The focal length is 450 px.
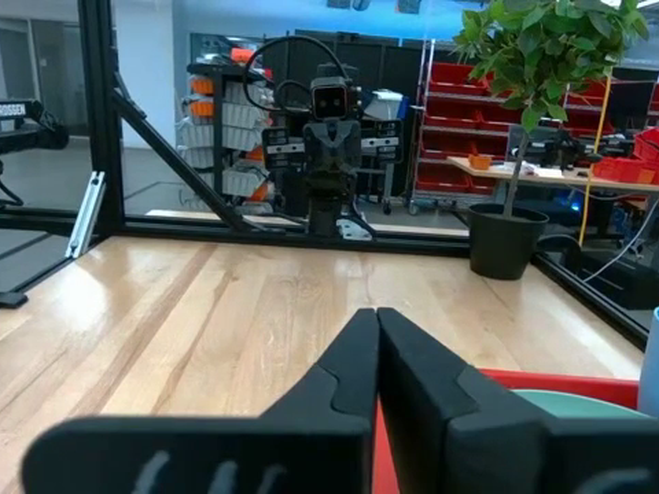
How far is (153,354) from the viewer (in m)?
0.421

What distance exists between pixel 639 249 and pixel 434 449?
13.284 ft

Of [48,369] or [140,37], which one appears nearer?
[48,369]

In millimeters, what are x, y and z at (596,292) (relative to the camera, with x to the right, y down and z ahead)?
(370, 64, 606)

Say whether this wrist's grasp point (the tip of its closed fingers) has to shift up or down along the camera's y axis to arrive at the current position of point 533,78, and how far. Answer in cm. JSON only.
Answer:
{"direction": "up", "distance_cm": 24.2}

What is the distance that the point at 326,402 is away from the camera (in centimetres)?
6.0

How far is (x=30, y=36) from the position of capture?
169.69 inches

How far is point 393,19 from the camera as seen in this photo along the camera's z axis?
4.033 m

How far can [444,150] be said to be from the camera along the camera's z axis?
4.058 m

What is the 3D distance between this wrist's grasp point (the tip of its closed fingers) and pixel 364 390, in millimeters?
45

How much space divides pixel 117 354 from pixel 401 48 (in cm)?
402.0

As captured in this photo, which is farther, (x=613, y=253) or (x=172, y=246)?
(x=613, y=253)

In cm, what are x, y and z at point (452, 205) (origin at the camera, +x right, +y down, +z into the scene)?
(112.4, -38.2, 403.8)

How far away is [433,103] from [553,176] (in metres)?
1.800

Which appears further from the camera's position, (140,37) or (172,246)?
(140,37)

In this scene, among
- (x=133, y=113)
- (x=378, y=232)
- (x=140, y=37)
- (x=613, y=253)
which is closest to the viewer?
(x=133, y=113)

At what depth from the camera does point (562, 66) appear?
0.555m

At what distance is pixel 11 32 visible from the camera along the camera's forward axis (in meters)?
4.281

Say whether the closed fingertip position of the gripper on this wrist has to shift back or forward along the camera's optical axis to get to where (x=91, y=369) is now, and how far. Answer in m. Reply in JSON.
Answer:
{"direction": "forward", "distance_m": 0.282}

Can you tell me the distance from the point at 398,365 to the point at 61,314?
0.507 metres

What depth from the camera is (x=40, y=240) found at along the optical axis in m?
0.710

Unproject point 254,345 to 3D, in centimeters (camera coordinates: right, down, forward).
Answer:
(-7.6, 10.0, 45.0)

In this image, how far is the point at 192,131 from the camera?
2796mm

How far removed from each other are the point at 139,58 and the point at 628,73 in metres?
4.719

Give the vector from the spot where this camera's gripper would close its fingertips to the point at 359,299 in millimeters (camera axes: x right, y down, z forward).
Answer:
(28, 49, 464)

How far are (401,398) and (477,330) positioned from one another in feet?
1.549

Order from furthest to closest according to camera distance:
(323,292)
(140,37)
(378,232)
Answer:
1. (140,37)
2. (378,232)
3. (323,292)
